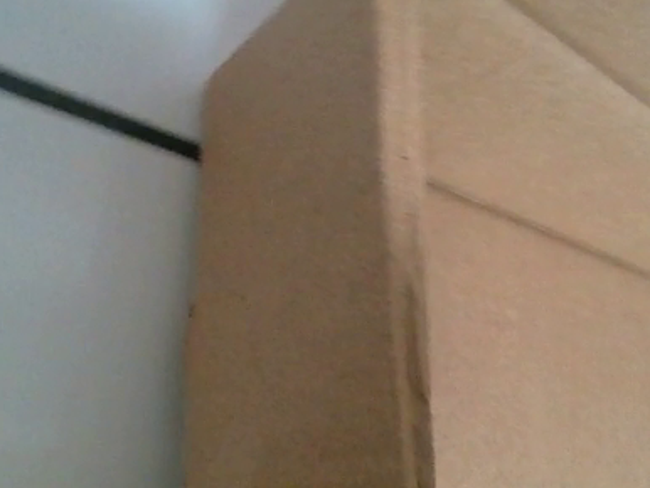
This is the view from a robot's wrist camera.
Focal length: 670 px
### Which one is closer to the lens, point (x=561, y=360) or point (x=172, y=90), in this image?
point (x=172, y=90)

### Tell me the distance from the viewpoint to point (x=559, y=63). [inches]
4.5 inches

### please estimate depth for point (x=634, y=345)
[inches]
8.2 inches

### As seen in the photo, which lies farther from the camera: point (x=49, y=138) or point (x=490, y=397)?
point (x=490, y=397)

